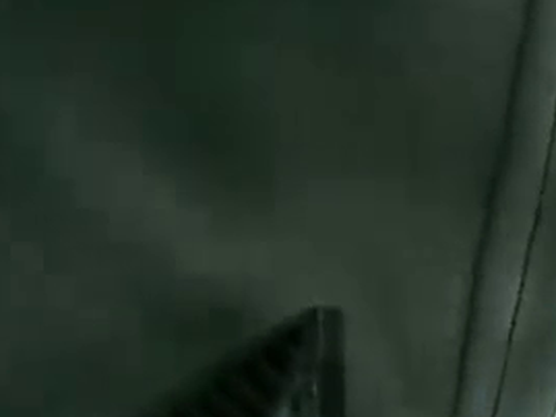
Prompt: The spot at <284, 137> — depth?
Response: About 141 millimetres

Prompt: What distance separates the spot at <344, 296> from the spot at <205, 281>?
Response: About 22 millimetres

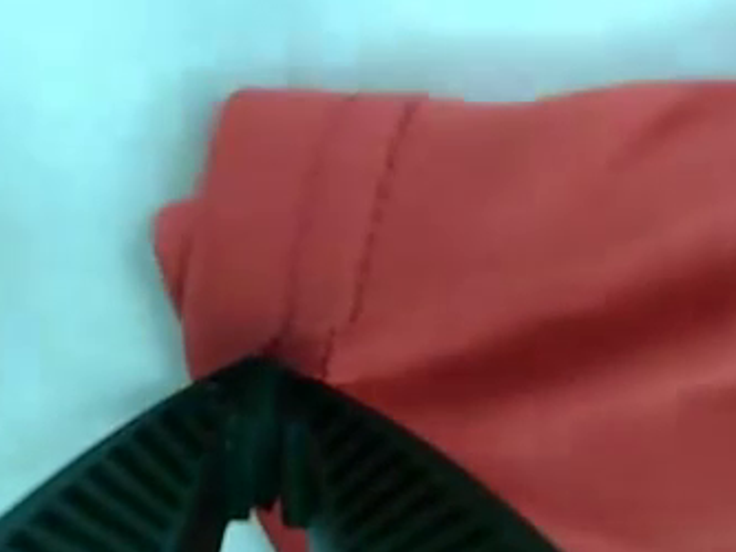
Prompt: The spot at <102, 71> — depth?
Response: About 100 millimetres

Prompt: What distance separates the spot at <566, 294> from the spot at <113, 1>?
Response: About 69 millimetres

